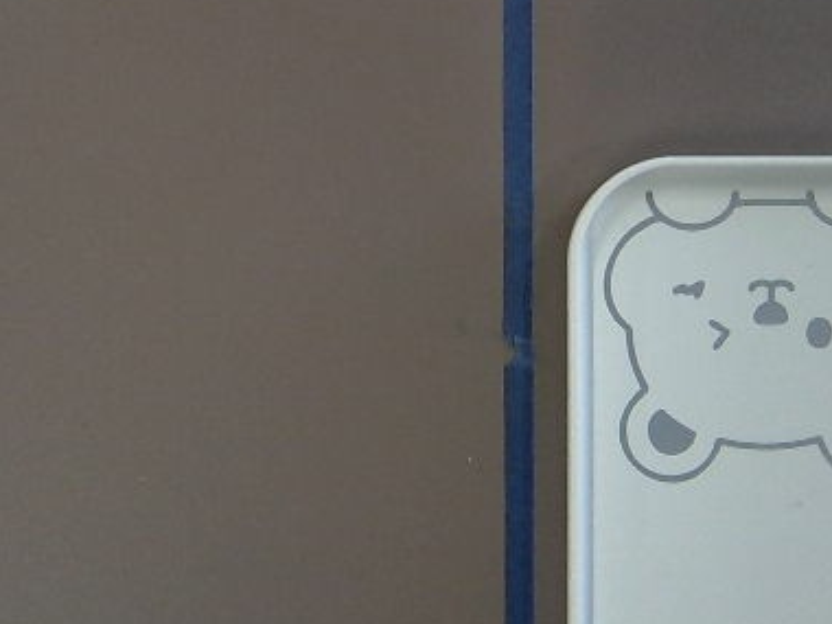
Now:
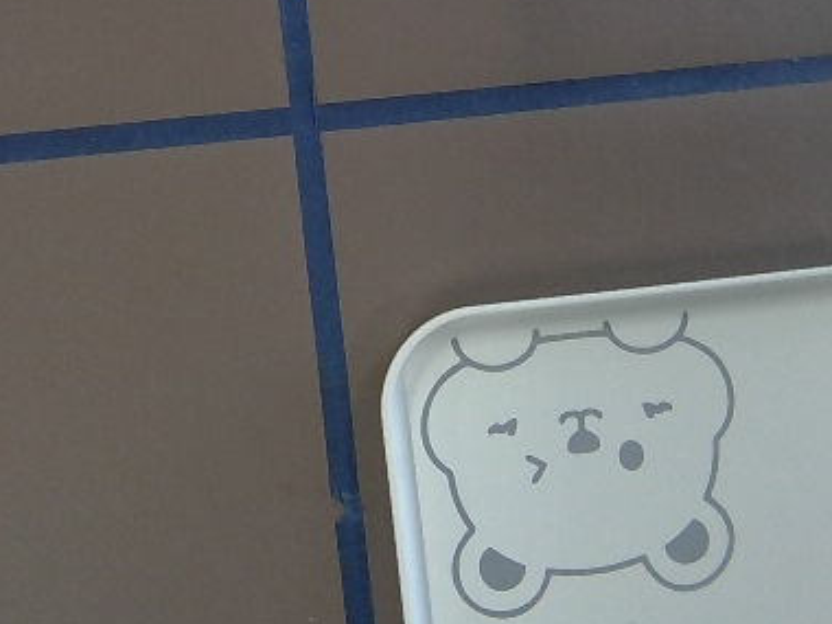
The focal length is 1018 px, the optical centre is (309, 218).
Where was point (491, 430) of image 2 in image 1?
[676, 290]
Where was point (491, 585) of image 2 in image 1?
[658, 448]
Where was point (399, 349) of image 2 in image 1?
[592, 195]
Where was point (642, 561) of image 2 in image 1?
[817, 443]
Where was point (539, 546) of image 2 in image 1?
[713, 414]
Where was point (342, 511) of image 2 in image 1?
[513, 355]
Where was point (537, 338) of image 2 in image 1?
[736, 200]
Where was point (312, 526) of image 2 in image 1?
[480, 366]
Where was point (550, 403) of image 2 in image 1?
[741, 270]
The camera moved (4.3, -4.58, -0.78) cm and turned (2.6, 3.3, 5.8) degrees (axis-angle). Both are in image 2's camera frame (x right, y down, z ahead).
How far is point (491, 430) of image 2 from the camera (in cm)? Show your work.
In image 1: (676, 290)
Lens distortion: small
Without the rotation = (676, 290) rotated by (-2.6, -3.3, -5.8) degrees = (620, 301)
Disparity in x = 620 - 491 = 129 px
Pixels from centre = 620 - 309 = 311 px
Depth = (focal length * move right - pixels from centre * move ahead) / disparity = (1018 * 4.3 - 311 * (-0.78)) / 129 = (4377.4 - (-242.58)) / 129 = 4619.98 / 129 = 35.8 cm
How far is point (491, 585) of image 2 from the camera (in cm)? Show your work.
In image 1: (658, 448)
Lens distortion: small
Without the rotation = (658, 448) rotated by (-2.6, -3.3, -5.8) degrees = (620, 459)
Disparity in x = 620 - 491 = 129 px
Pixels from centre = 620 - 309 = 311 px
Depth = (focal length * move right - pixels from centre * move ahead) / disparity = (1018 * 4.3 - 311 * (-0.78)) / 129 = (4377.4 - (-242.58)) / 129 = 4619.98 / 129 = 35.8 cm
